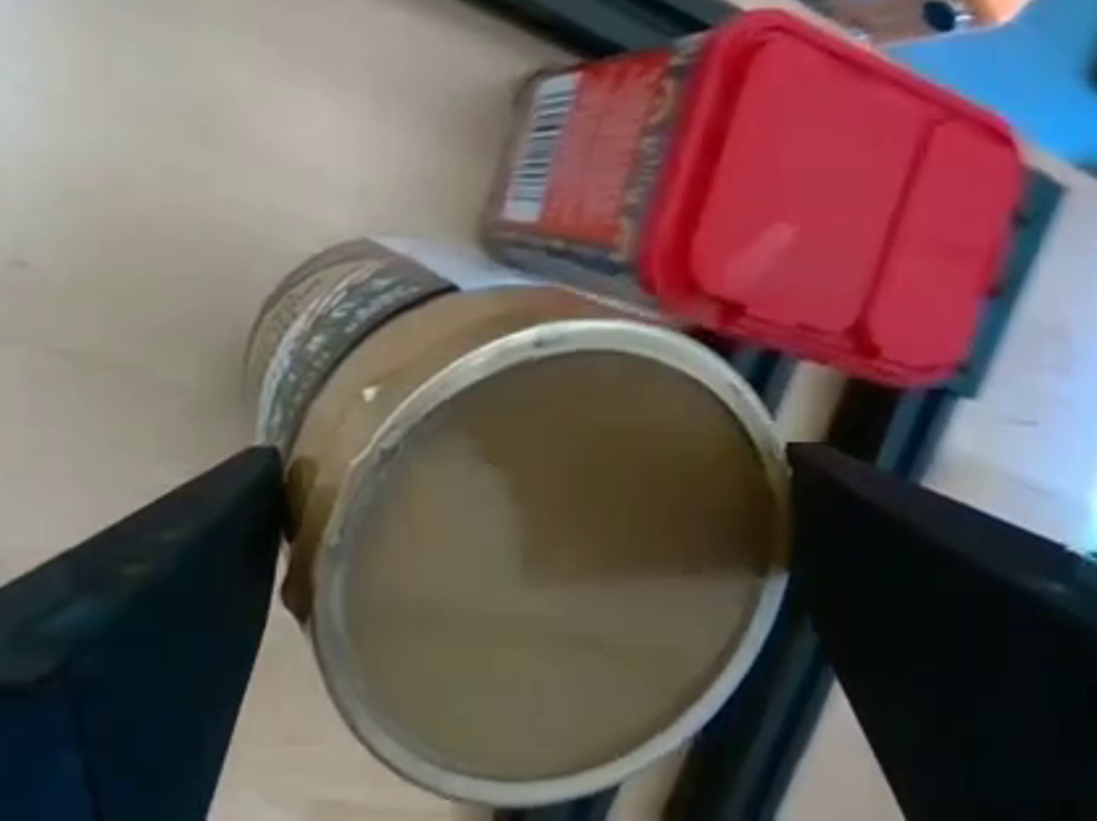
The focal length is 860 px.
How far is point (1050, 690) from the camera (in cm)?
6.5
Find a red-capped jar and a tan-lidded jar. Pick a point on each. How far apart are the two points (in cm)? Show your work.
Red-capped jar: pixel (764, 174), depth ≈ 13.7 cm
Tan-lidded jar: pixel (527, 543), depth ≈ 10.0 cm
Gap in the image plane ≈ 6.5 cm
Depth gap = 13.7 - 10.0 = 3.7 cm
Total distance = √(gap in the image plane² + depth gap²) = √(6.5² + 3.7²) = 7.5 cm
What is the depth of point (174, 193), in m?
0.183
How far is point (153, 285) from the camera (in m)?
0.186
